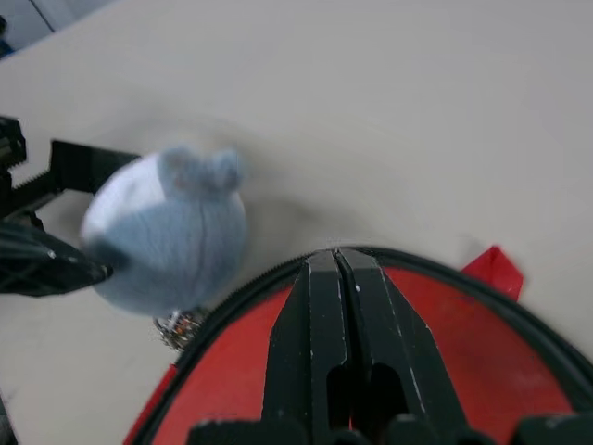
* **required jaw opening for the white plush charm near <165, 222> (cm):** 7.1
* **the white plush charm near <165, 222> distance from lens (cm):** 15.4
